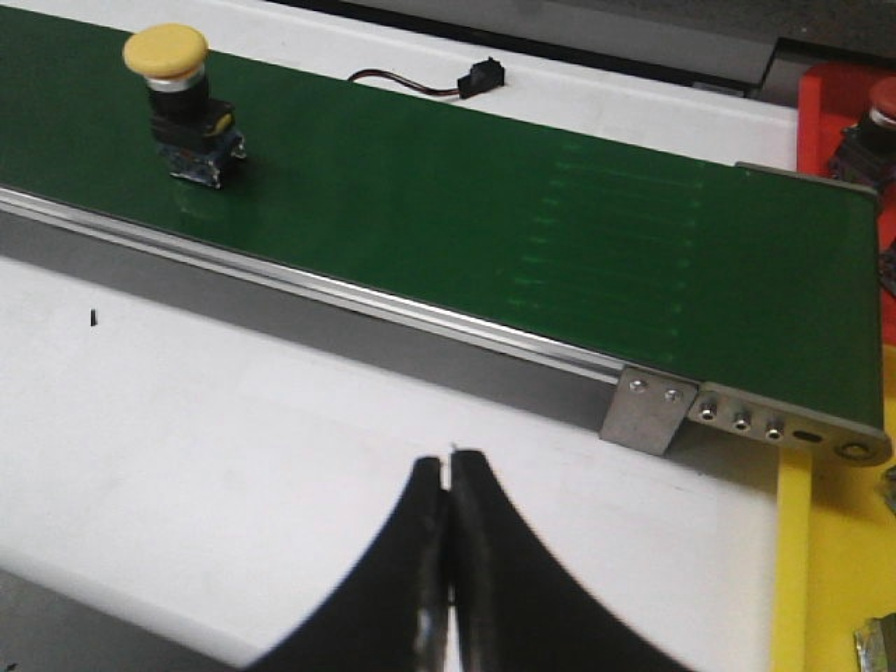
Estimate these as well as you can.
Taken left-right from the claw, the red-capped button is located 257mm to the right.
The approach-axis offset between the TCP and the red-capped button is 340mm.
